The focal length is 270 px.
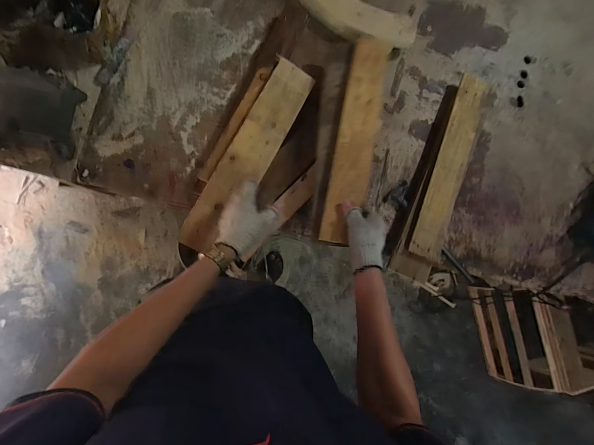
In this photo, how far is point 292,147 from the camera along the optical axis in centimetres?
66.0

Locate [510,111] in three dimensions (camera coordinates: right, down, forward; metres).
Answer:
(0.574, -0.299, 0.734)

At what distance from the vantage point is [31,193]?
48.76 inches

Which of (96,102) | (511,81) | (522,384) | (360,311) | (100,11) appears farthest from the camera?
(522,384)

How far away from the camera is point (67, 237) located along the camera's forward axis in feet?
4.175

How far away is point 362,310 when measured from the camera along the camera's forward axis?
1.523 ft

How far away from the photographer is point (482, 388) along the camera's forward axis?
133.8 centimetres

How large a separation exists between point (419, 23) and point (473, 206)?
19.85 inches

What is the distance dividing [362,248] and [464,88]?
0.537 metres

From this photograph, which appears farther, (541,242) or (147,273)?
(147,273)

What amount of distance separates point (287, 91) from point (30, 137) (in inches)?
22.58

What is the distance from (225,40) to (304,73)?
22.0 centimetres

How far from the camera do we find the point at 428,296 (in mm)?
1327

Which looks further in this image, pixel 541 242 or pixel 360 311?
pixel 541 242

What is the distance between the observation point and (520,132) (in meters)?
0.729

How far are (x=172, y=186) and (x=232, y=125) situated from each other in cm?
19.9

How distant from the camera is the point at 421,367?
129.0 cm

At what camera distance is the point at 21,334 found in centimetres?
120.9

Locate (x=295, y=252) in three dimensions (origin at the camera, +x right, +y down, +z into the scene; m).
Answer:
(-0.009, 0.147, 1.357)

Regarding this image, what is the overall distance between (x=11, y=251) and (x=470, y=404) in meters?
2.260

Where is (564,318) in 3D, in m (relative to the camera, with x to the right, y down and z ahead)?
(1.048, 0.376, 1.069)

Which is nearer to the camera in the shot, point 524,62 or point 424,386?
point 524,62

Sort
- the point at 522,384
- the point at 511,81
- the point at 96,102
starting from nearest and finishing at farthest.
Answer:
the point at 96,102
the point at 511,81
the point at 522,384
